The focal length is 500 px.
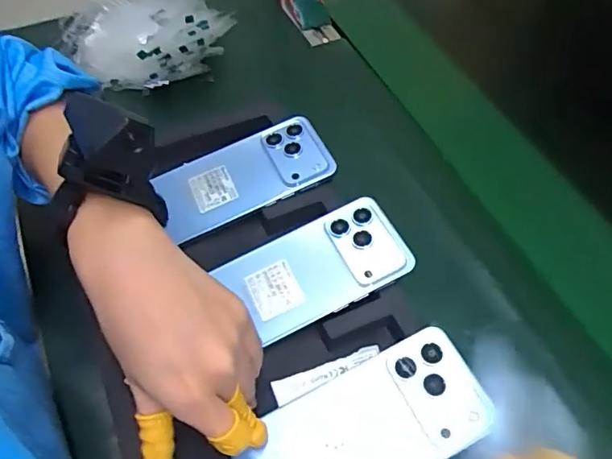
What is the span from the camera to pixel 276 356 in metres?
0.360

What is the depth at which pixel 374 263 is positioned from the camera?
0.379 m

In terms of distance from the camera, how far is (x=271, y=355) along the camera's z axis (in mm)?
359

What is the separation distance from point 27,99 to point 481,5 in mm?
556

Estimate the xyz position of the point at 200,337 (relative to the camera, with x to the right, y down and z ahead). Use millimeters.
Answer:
(-54, 55, 259)

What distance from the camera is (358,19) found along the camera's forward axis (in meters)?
0.634

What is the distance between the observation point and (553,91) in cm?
60.2

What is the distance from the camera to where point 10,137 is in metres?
0.320

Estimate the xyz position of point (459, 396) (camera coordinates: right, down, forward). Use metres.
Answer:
(0.099, 0.107, 0.324)

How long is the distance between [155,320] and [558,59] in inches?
22.23

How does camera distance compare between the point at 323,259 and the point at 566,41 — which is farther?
the point at 566,41

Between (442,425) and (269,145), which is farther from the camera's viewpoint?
(269,145)

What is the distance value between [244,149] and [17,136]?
0.604 ft

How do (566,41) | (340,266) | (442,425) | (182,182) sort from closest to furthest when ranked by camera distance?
(442,425), (340,266), (182,182), (566,41)

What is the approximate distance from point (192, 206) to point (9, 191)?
149mm

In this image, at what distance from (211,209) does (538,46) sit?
17.87 inches

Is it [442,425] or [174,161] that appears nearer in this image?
[442,425]

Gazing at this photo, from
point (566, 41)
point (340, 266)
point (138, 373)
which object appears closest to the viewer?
point (138, 373)

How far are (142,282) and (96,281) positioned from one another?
0.085 ft

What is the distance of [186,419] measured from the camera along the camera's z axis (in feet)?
0.846

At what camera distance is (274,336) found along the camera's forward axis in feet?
1.182

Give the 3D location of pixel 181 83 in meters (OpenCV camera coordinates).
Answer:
(-0.129, -0.152, 0.524)

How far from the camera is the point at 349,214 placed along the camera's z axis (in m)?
0.403
